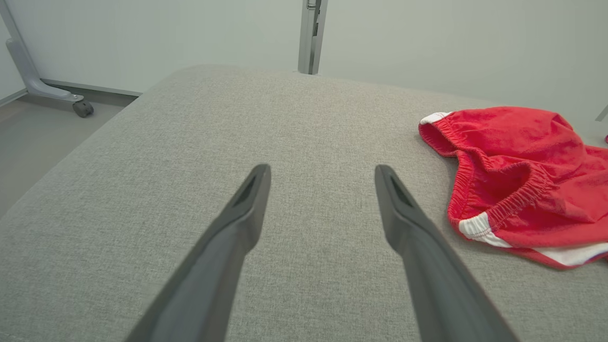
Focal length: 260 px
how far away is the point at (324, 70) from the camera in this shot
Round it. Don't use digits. Seventy-seven centimetres
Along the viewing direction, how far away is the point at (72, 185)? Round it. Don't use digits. Twenty-five centimetres
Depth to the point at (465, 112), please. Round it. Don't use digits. Twenty-nine centimetres
